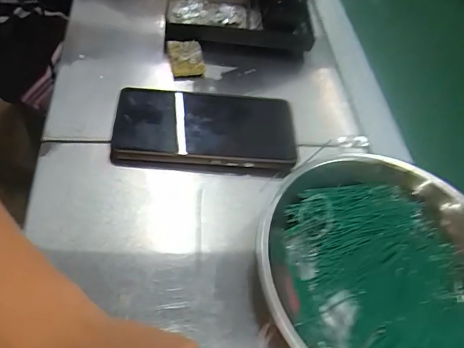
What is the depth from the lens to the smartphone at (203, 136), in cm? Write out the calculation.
Edge pixels: (113, 124), (295, 137)
Physical size across the view ≈ 16.6 cm
Size in pixels = √((295 - 113)² + (137 - 124)²) = 182 px
Focal length ≈ 410 px
Depth = focal length × physical size / size in pixels = 410 × 16.6 / 182 = 37.4 cm
